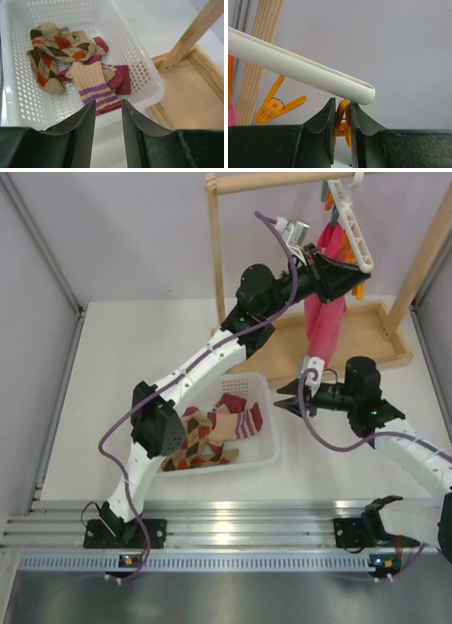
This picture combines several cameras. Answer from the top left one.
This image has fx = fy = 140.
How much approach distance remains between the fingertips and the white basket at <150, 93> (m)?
Along the tool axis, the white basket at <150, 93> sits beyond the tool tip by 0.090 m.
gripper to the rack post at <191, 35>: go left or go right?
To reach the rack post at <191, 35>, the hand has to go right.
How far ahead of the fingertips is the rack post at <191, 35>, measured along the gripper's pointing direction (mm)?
Moving straight along its axis, the tool tip reaches the level of the rack post at <191, 35> after 168 mm.
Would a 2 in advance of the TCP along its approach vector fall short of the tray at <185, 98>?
Yes
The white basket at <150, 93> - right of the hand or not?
Yes
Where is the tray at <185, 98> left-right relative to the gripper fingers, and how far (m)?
The side offset from the fingertips to the tray at <185, 98> works out to 0.204 m right.
